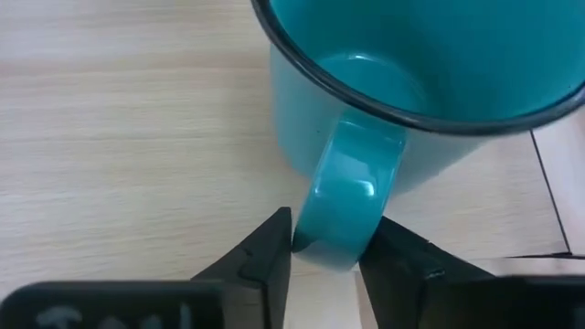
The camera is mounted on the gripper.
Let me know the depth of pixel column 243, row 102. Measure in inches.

approx. 7.5 inches

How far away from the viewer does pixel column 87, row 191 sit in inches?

approx. 6.7 inches

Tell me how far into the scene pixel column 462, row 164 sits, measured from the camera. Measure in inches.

approx. 7.2 inches

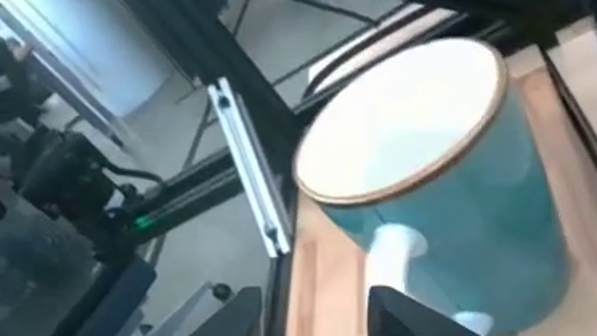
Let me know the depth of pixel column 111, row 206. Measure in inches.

approx. 22.5 inches

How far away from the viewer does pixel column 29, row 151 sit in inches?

approx. 20.4 inches

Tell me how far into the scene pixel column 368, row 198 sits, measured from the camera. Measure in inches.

approx. 7.7 inches

